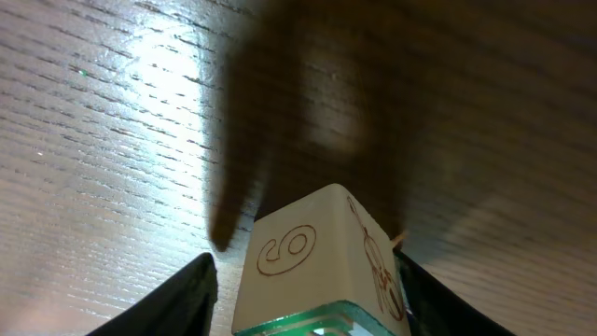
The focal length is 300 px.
Quick sanity check: is the block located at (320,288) closer than 2.3 cm to the end effector tips? Return a boolean.
Answer: False
